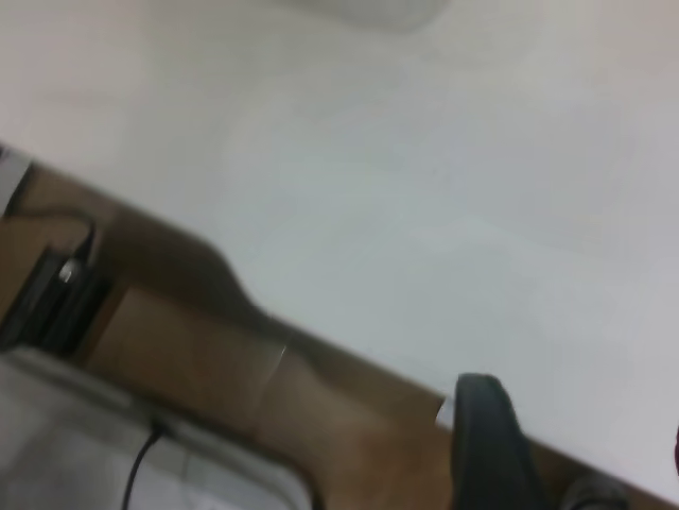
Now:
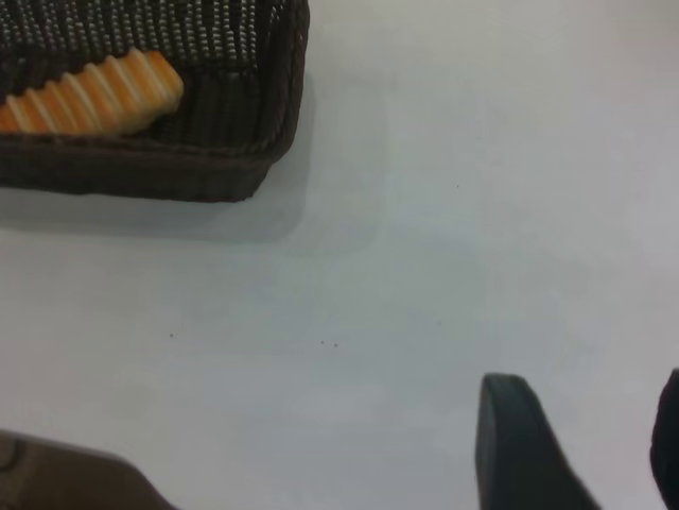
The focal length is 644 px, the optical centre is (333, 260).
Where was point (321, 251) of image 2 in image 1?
[459, 59]
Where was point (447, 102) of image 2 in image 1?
out of view
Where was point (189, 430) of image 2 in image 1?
[281, 234]
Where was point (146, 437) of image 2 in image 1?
[239, 231]
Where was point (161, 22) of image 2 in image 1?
out of view
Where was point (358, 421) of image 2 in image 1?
[457, 262]
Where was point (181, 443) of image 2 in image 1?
[272, 245]
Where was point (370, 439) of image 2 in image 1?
[467, 284]
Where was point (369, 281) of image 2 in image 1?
[507, 107]
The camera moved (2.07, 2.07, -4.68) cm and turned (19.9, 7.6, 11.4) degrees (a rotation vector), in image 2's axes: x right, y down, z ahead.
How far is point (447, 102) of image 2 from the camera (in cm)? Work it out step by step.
In image 1: out of view, so can't triangulate
Estimated depth: about 58.6 cm
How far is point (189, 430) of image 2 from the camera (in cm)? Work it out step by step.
In image 1: (281, 234)
Lens distortion: small
Without the rotation = (281, 234) rotated by (-19.9, -7.6, -11.4) degrees = (207, 486)
Shift in y = 486 - 430 = 56 px
Pixels from centre = 486 - 260 = 226 px
Depth = (focal length * move down - pixels from centre * move ahead) / shift = (644 * 2.07 - 226 * (-4.68)) / 56 = (1333.08 - (-1057.68)) / 56 = 2390.76 / 56 = 42.7 cm
